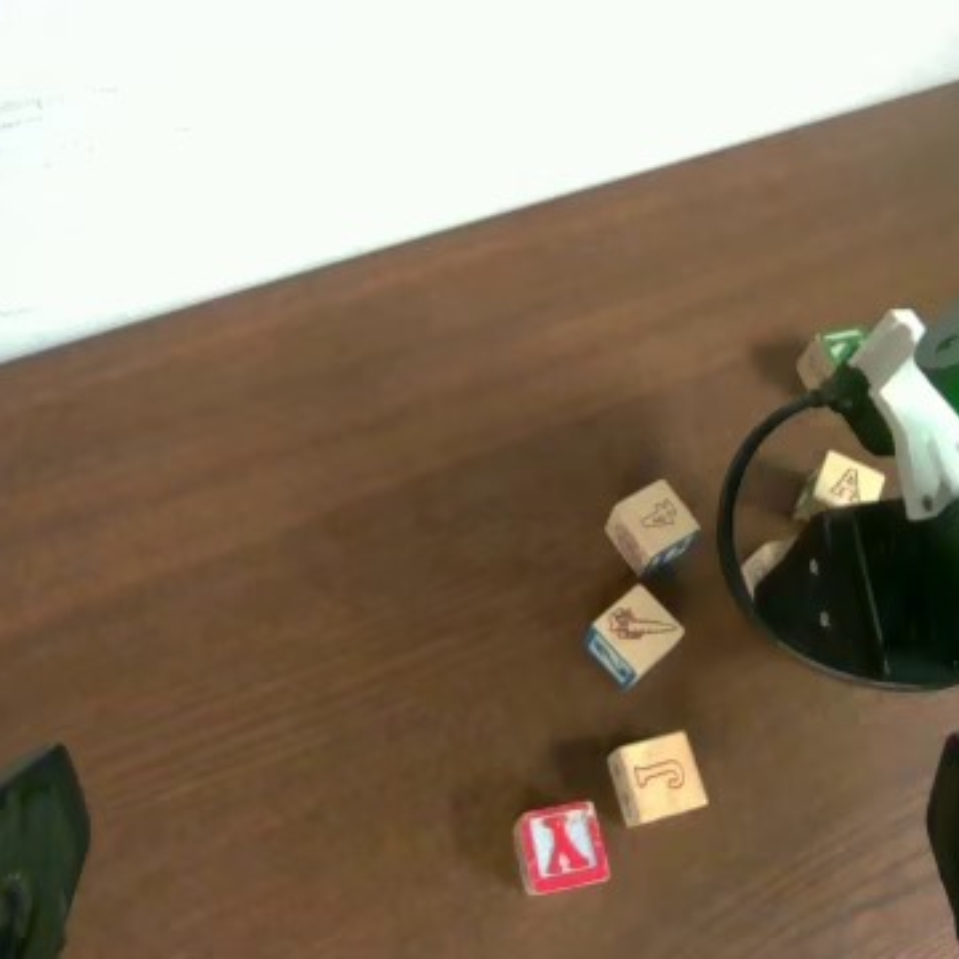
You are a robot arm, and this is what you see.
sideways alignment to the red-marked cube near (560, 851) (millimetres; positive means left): -19
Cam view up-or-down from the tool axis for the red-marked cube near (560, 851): down
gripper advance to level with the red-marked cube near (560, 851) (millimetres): 169
